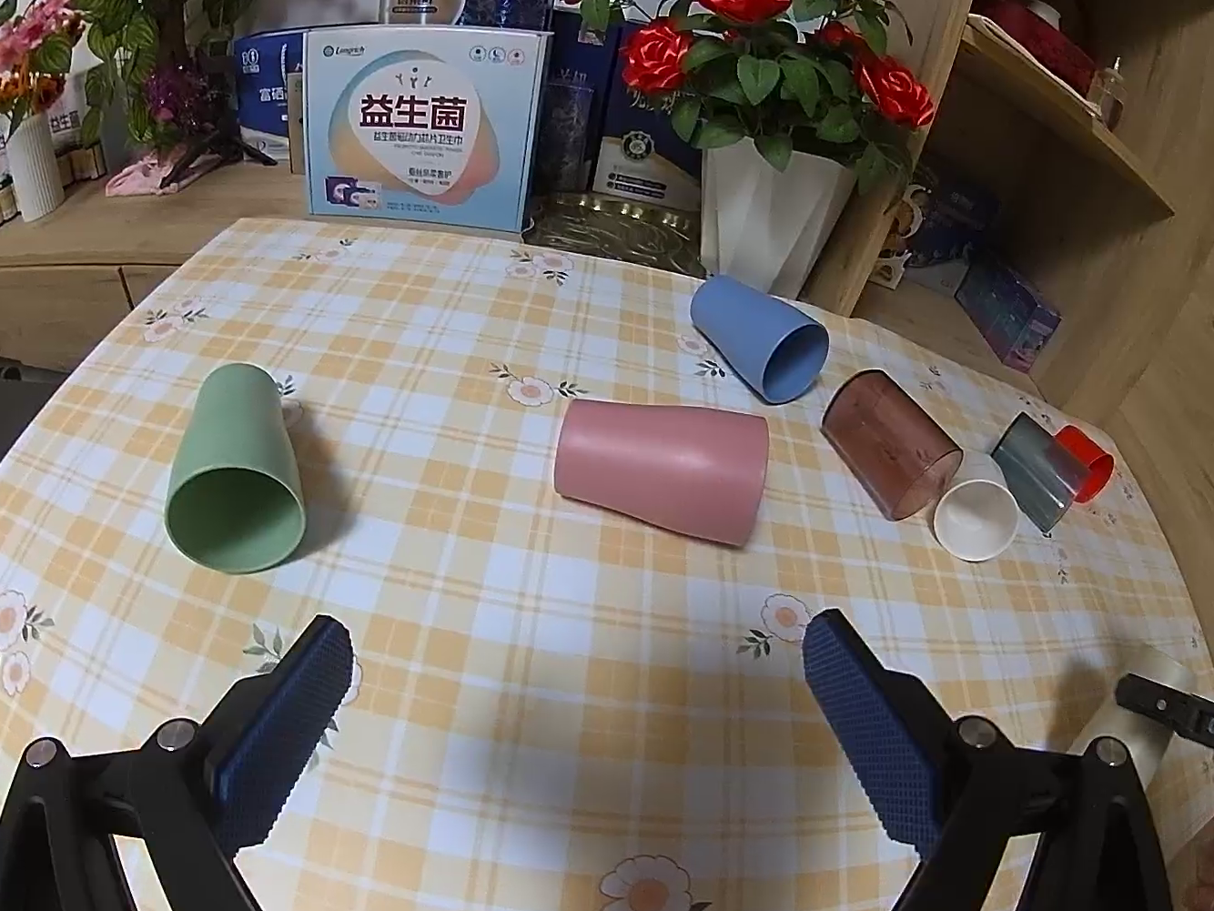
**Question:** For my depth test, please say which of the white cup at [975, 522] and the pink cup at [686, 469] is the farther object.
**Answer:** The white cup

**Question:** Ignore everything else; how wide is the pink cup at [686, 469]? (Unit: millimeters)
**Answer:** 61 millimeters

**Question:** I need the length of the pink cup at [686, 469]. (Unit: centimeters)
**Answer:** 10.4 centimeters

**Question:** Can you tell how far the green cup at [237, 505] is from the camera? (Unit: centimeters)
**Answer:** 25.8 centimeters

